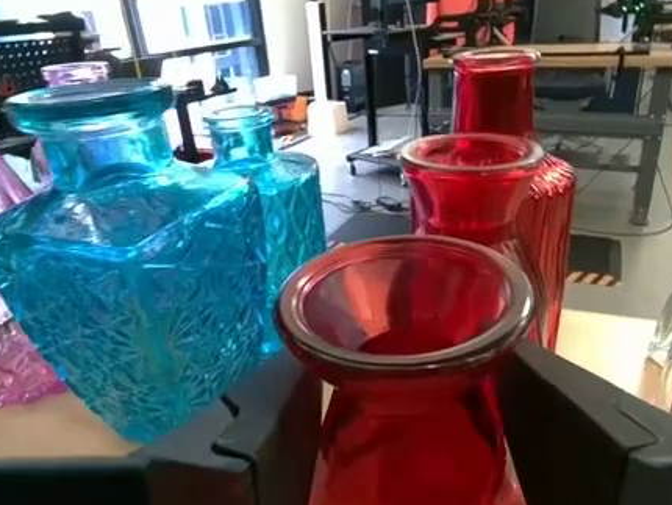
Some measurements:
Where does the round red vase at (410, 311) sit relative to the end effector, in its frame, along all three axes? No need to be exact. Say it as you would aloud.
Zero centimetres to the left, then one centimetre up, then zero centimetres back.
